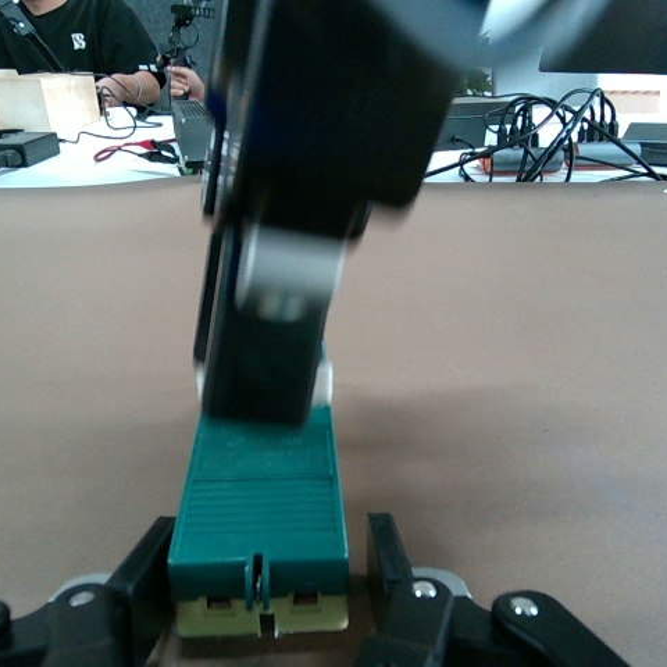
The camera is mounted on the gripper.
(1) In the wrist-mounted camera's picture, how far above or below the tool's aim does the green block at <260, 507> appear?
Solution: Should be 0.9 in up.
